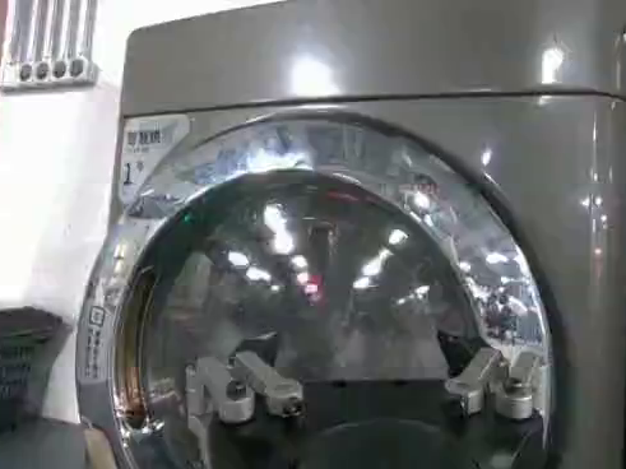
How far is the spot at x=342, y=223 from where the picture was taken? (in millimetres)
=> 520 mm
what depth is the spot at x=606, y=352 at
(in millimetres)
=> 415 mm
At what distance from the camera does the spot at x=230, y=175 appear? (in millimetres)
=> 537 mm
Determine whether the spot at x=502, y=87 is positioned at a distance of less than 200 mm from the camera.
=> no
